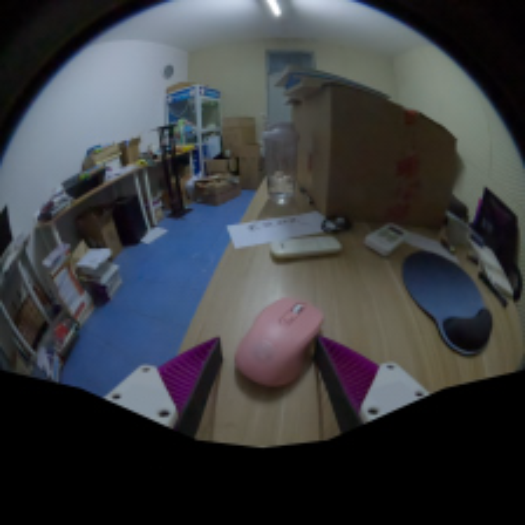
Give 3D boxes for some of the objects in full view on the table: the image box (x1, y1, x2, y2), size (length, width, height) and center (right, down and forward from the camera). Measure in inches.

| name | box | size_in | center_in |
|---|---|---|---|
| pink computer mouse | [234, 298, 323, 387] | [3.2, 2.1, 1.9] | [0.6, 3.0, 7.0] |

